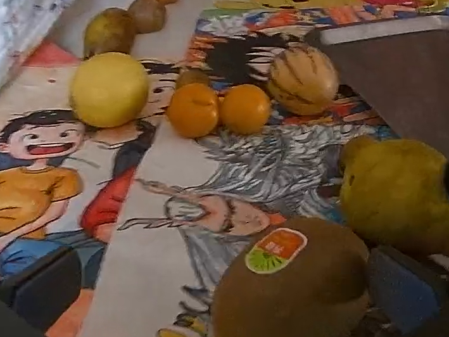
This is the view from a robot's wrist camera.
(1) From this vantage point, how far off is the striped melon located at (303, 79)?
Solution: 32.0 cm
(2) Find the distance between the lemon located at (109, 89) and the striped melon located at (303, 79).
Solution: 13.3 cm
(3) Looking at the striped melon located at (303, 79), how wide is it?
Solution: 5.2 cm
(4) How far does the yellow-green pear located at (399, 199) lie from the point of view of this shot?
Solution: 19.1 cm
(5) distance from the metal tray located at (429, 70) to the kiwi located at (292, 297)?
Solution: 33.2 cm
